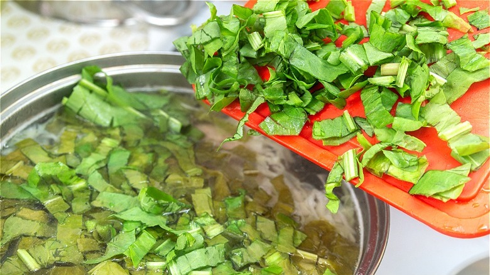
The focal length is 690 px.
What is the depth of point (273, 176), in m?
0.628
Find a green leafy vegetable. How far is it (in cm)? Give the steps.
Pixel: (442, 183)
Opposite edges: (409, 192), (467, 176)
Size in the image = √((467 - 409)² + (192 - 176)²) = 60 px
Real size ≈ 4.2 cm
Distance from the camera = focal length × real size / size in the image = 690 × 4.2 / 60 = 48.3 cm
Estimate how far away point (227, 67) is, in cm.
54.1
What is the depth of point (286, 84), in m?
0.540
